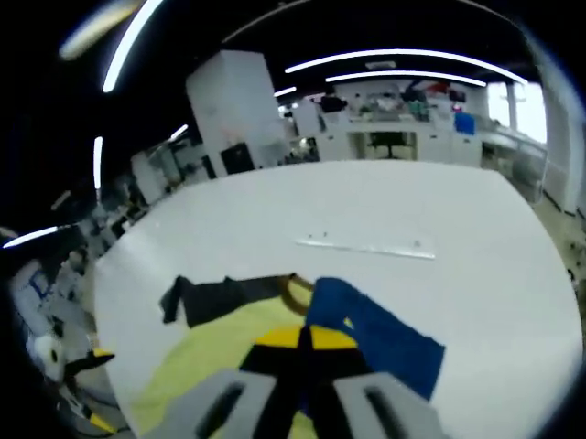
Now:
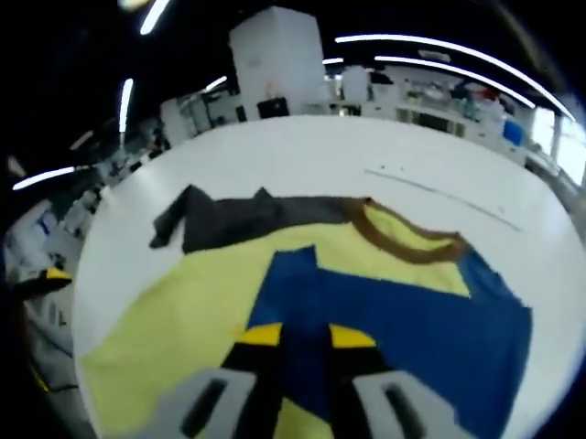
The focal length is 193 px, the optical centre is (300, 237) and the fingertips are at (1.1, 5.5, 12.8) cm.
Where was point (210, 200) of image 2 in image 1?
[194, 286]
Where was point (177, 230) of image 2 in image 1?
[179, 308]
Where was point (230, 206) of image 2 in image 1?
[208, 289]
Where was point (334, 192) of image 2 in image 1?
[273, 271]
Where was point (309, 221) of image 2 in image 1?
[257, 298]
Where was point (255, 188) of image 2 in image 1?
[221, 275]
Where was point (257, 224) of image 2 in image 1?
[228, 303]
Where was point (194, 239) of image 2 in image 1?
[193, 316]
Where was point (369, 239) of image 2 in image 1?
[290, 307]
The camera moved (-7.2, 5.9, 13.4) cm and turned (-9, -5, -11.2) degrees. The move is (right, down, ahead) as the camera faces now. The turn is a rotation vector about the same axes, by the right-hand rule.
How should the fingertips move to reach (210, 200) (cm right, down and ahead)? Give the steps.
Match in image 1: (194, 286)
Lens distortion: too large to triangulate
Depth ≈ 25.1 cm
Right of the camera ≈ -13.0 cm
Down from the camera ≈ -5.3 cm
Offset = (right, down, depth) - fingertips = (-13.0, -5.3, 25.1) - (1.1, 5.5, 12.8) = (-14.1, -10.8, 12.3) cm
Would the fingertips close on that exact spot? no
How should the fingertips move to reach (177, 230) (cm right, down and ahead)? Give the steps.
Match in image 1: (179, 308)
Lens distortion: too large to triangulate
Depth ≈ 24.8 cm
Right of the camera ≈ -18.7 cm
Down from the camera ≈ -1.0 cm
Offset = (right, down, depth) - fingertips = (-18.7, -1.0, 24.8) - (1.1, 5.5, 12.8) = (-19.8, -6.5, 12.0) cm
Would the fingertips close on that exact spot? no
